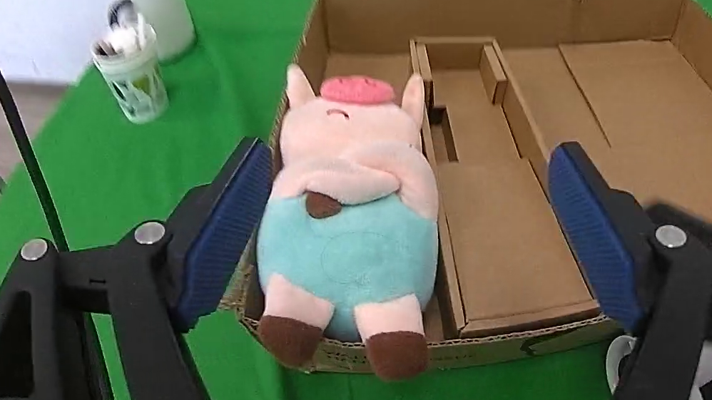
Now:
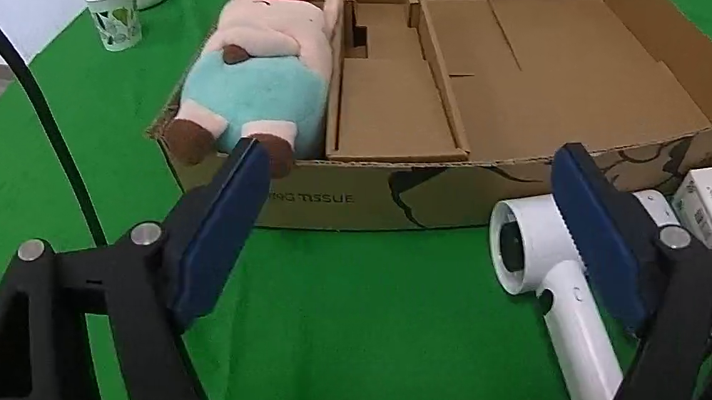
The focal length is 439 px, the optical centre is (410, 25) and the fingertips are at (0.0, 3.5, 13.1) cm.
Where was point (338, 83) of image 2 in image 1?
[443, 213]
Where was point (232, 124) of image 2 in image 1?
[341, 308]
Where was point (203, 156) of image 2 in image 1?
[313, 353]
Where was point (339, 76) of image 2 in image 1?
[441, 202]
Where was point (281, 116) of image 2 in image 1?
[399, 291]
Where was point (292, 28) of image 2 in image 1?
[390, 162]
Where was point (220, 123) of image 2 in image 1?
[325, 310]
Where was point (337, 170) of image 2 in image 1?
[473, 346]
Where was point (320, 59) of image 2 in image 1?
[428, 196]
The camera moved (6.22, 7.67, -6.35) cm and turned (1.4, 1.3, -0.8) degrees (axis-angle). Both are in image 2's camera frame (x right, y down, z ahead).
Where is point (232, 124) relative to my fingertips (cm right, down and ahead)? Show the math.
Match in image 1: (341, 308)
Lens distortion: too large to triangulate
Estimated depth ≈ 22.6 cm
Right of the camera ≈ -9.9 cm
Down from the camera ≈ 5.5 cm
Offset = (right, down, depth) − fingertips = (-9.9, 5.5, 22.6) − (0.0, 3.5, 13.1) = (-9.9, 2.0, 9.5) cm
Between the fingers? no
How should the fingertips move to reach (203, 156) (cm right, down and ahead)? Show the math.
Match in image 1: (313, 353)
Lens distortion: too large to triangulate
Estimated depth ≈ 20.8 cm
Right of the camera ≈ -11.0 cm
Down from the camera ≈ 7.0 cm
Offset = (right, down, depth) − fingertips = (-11.0, 7.0, 20.8) − (0.0, 3.5, 13.1) = (-11.0, 3.5, 7.7) cm
Between the fingers? no
